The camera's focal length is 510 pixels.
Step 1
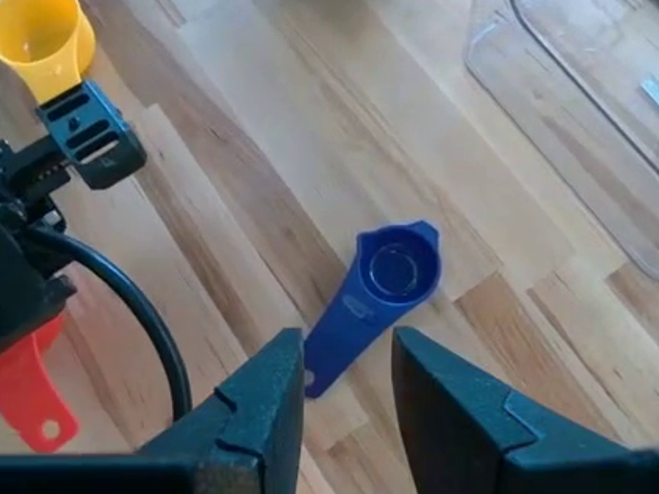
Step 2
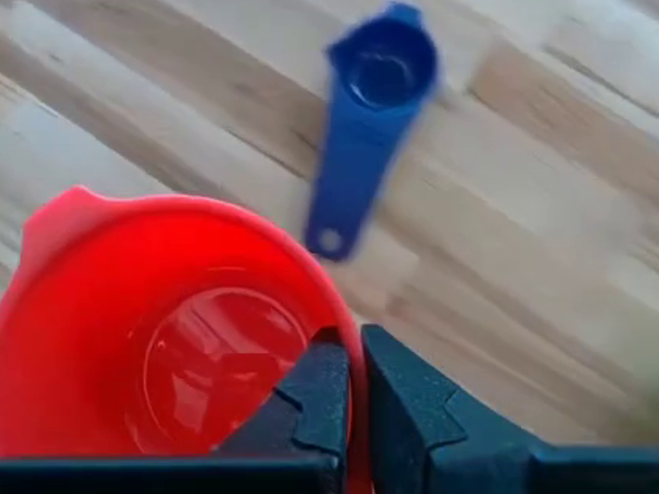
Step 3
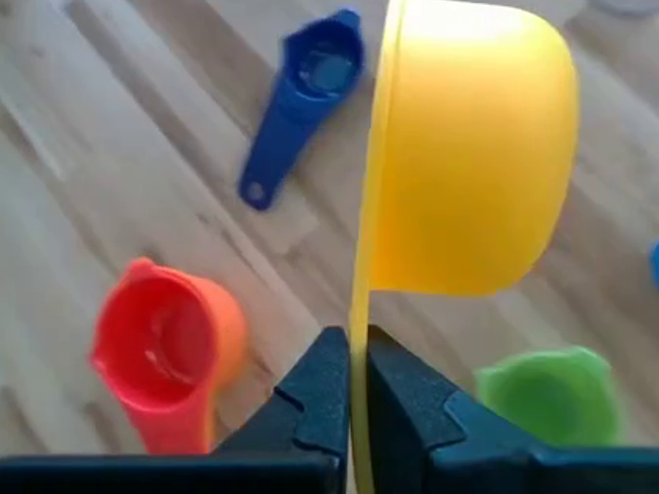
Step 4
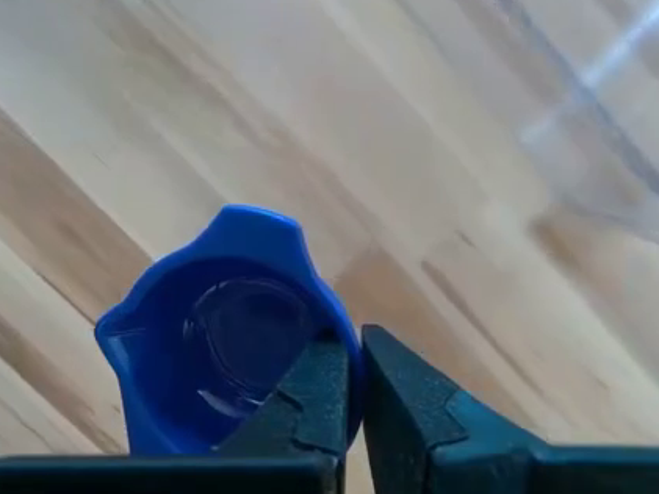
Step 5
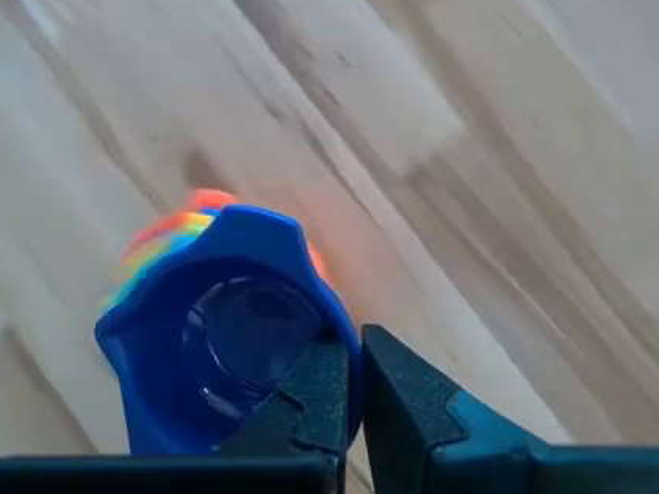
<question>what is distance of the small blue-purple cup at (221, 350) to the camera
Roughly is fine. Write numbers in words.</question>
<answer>one hundred twenty-six millimetres</answer>
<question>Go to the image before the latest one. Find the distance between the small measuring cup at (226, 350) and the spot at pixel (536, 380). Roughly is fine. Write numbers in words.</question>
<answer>one hundred eighty-three millimetres</answer>
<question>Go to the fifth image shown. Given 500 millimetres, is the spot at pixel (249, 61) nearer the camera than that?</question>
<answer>yes</answer>
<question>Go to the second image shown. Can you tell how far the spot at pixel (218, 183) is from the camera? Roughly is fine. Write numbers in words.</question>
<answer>two hundred seventy-nine millimetres</answer>
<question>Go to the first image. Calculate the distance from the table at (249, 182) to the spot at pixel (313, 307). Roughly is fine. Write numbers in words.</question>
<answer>one hundred three millimetres</answer>
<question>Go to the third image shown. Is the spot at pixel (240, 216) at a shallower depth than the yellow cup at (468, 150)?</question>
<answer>no</answer>
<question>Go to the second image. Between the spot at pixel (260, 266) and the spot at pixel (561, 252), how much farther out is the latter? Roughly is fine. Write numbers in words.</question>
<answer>one hundred thirty-three millimetres</answer>
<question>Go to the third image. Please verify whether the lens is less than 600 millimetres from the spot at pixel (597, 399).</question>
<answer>yes</answer>
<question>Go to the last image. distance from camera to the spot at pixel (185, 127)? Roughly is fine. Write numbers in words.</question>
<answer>two hundred forty-seven millimetres</answer>
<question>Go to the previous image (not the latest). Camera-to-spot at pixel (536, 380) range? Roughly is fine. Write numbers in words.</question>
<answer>two hundred fifty-two millimetres</answer>
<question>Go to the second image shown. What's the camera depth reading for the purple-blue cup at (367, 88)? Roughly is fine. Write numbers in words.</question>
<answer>two hundred seventy-seven millimetres</answer>
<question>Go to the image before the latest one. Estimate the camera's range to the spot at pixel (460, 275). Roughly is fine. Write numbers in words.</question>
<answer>two hundred forty-three millimetres</answer>
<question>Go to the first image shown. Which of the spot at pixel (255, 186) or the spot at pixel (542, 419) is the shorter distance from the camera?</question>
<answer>the spot at pixel (542, 419)</answer>
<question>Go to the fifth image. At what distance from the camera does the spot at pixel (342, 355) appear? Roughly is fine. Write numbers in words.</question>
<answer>eighty-eight millimetres</answer>
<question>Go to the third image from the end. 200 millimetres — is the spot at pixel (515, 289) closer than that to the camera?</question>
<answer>no</answer>
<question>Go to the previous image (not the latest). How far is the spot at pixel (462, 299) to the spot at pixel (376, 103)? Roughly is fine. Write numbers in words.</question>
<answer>one hundred millimetres</answer>
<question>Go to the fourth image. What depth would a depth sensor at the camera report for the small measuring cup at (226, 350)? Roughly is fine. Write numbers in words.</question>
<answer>one hundred twenty-six millimetres</answer>
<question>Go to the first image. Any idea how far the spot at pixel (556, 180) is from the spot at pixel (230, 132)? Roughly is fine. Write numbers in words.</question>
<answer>two hundred thirty-six millimetres</answer>
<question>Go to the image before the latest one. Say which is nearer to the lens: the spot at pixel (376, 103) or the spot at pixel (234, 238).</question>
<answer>the spot at pixel (234, 238)</answer>
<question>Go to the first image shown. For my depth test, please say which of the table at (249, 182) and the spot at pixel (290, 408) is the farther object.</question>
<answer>the table at (249, 182)</answer>
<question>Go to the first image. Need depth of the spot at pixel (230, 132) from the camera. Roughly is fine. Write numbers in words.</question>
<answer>three hundred seventy-eight millimetres</answer>
